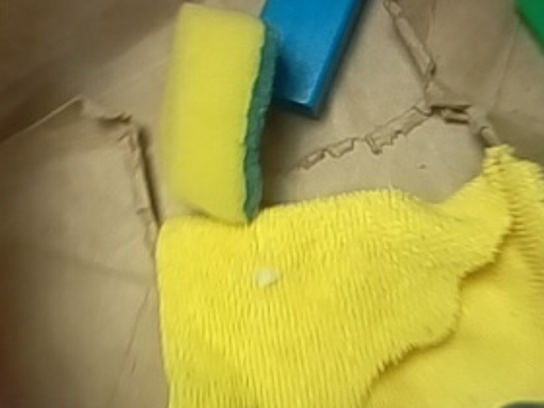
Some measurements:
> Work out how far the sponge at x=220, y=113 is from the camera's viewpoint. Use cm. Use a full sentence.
The distance from the camera to the sponge at x=220, y=113 is 19.2 centimetres.
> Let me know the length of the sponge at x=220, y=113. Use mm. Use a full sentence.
The true length of the sponge at x=220, y=113, not its pixel size, is 63 millimetres.
